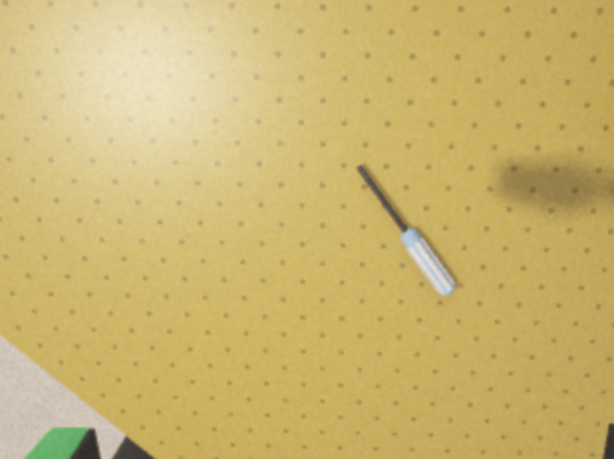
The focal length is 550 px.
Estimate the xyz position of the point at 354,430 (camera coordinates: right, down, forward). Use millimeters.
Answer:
(40, 160, 443)

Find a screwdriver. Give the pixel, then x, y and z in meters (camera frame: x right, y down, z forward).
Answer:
(416, 245), at (0.076, 0.011, 0.377)

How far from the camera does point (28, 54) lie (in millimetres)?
375

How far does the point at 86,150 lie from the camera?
39.1 centimetres

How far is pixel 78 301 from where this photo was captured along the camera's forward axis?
1.406 feet

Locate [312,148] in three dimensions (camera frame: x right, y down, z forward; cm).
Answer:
(0.5, -5.5, 37.6)

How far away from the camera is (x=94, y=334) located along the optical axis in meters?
0.436

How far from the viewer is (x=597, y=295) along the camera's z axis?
1.280 feet

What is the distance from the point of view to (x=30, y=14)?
36.7 centimetres

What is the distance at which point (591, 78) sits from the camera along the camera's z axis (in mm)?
345

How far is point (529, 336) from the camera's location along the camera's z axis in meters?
0.405
